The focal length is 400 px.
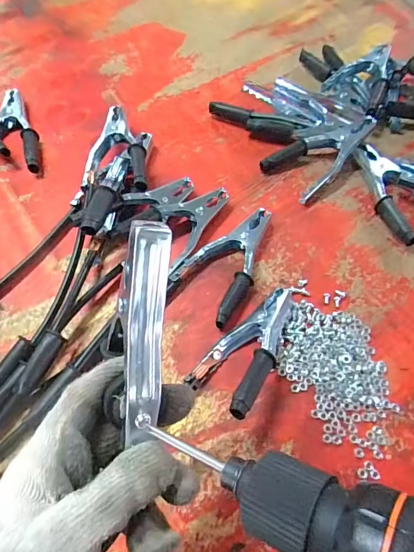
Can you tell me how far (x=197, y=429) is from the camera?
372 millimetres

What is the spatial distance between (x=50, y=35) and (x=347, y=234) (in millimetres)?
580

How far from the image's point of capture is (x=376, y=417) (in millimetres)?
372

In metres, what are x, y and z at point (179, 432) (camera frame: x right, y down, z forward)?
(-0.026, 0.145, 0.371)

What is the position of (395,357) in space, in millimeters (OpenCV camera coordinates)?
(189, 81, 400)

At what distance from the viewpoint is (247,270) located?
1.389 feet

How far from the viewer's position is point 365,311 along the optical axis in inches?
16.70

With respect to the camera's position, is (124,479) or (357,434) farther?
(357,434)

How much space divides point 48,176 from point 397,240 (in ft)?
1.446

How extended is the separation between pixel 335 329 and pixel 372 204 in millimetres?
177

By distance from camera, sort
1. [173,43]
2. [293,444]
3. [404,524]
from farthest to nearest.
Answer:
1. [173,43]
2. [293,444]
3. [404,524]

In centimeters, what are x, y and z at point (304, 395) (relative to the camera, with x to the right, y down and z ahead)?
(9.3, 11.5, 38.3)

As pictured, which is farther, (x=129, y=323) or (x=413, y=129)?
(x=413, y=129)

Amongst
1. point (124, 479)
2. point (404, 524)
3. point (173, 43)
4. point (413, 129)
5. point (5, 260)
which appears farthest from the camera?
point (173, 43)

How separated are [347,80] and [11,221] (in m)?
0.496

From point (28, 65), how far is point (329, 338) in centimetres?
60.2

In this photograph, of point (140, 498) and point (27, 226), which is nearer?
point (140, 498)

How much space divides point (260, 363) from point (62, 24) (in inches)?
26.18

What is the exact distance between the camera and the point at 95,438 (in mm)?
216

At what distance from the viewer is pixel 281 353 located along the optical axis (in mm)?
398

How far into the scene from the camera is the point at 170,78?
1.978 ft

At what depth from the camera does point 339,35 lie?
658mm

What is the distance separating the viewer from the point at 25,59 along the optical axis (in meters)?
0.632
